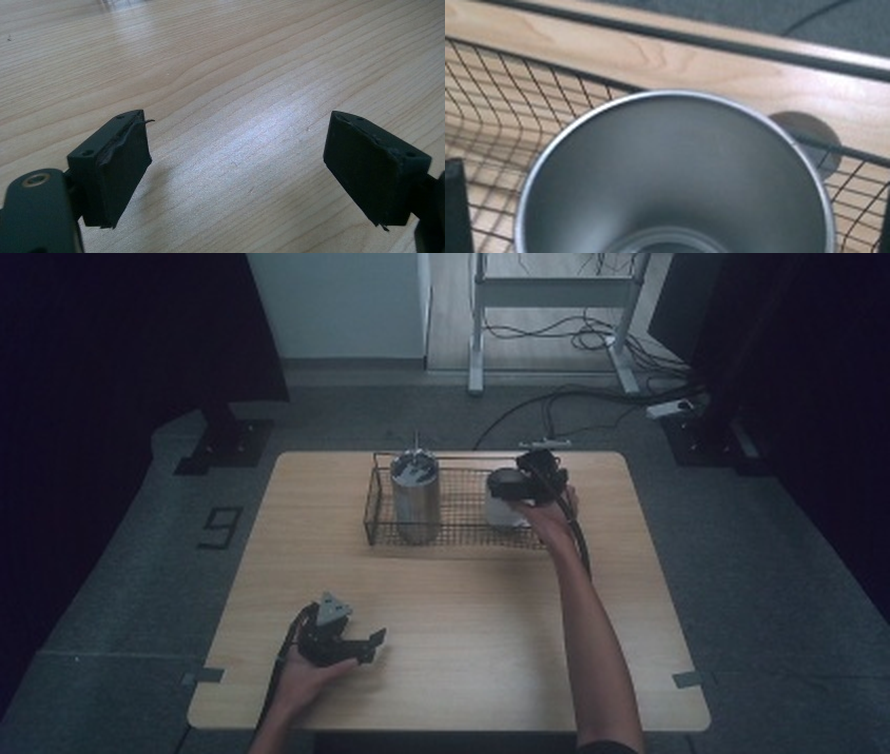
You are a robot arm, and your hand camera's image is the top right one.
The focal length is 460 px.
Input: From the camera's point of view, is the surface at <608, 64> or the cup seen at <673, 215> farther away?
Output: The surface at <608, 64>, it's more distant.
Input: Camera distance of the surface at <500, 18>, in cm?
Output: Maybe 33.5 cm.
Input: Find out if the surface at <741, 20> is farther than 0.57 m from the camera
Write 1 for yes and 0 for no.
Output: 1
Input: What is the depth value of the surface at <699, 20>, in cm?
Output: I'd say 127.4 cm.
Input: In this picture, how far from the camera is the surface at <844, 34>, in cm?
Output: It's roughly 124.6 cm from the lens.
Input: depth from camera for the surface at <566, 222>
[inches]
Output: That's 4.5 in.
